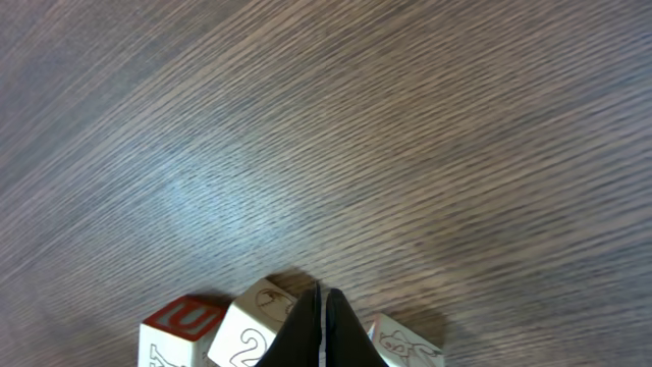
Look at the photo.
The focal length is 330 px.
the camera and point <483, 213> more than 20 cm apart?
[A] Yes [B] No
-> [B]
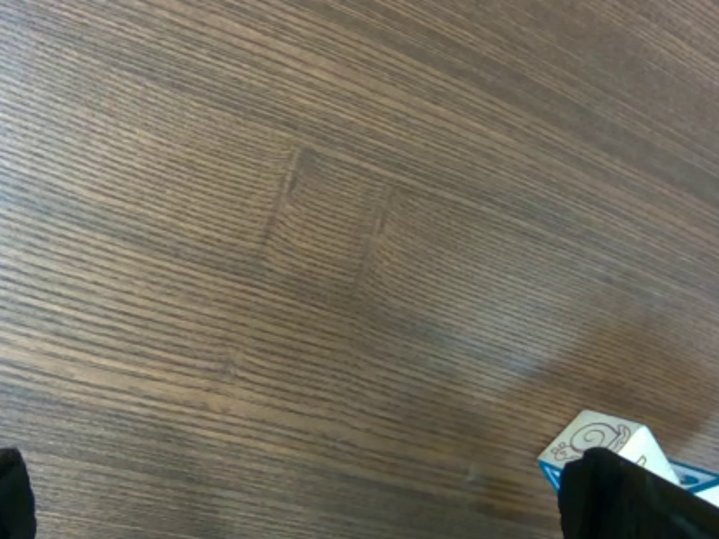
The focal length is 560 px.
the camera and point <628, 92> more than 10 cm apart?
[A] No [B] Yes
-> [B]
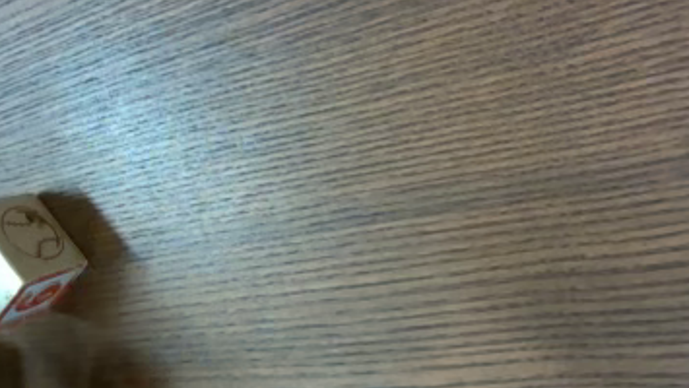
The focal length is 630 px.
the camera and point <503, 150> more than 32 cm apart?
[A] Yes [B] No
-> [B]
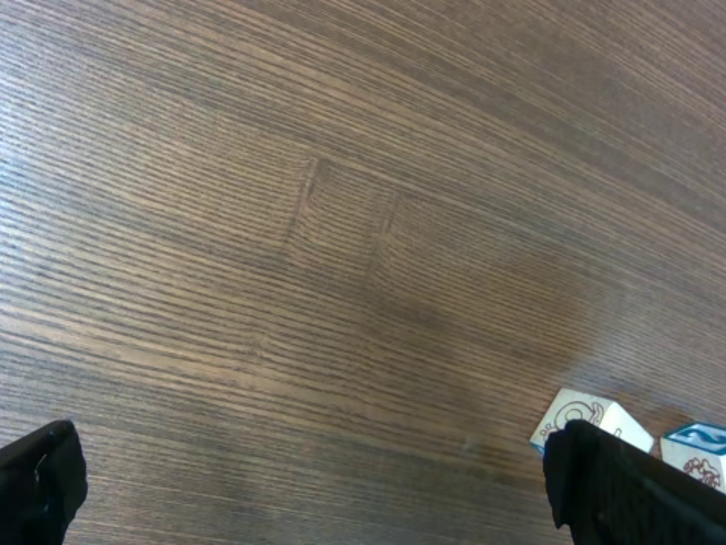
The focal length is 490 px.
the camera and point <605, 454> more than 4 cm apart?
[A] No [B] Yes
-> [B]
